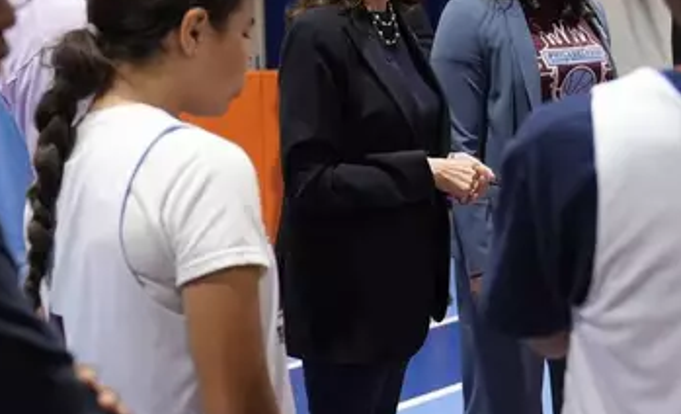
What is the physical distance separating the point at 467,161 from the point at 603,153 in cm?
155

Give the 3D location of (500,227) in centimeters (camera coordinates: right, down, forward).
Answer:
(15, 2, 119)

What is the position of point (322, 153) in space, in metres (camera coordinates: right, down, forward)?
(-0.04, -0.11, 2.52)

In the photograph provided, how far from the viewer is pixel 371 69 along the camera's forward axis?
252 centimetres

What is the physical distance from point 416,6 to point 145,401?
158 cm

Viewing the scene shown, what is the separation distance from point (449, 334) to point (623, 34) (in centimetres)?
176

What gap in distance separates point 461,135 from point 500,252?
1749mm

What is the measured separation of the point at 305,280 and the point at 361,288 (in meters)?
0.12

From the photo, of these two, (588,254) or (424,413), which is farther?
(424,413)

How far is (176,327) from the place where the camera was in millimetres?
1435

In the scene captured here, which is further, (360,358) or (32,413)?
(360,358)

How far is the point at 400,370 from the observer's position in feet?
8.71

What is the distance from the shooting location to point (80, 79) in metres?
1.60

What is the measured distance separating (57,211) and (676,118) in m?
0.81

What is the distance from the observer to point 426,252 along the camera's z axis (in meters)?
2.61

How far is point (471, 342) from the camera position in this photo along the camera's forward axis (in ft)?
9.43

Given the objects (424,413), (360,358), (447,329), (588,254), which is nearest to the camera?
(588,254)

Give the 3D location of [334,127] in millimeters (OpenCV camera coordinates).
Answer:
(-12, -159, 2519)

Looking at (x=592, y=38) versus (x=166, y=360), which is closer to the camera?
(x=166, y=360)

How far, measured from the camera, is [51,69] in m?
1.80

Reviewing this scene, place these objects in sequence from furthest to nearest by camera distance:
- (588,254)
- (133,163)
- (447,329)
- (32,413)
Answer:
1. (447,329)
2. (133,163)
3. (588,254)
4. (32,413)

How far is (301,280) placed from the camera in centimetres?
256

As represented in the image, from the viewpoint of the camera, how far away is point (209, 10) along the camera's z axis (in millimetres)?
1601
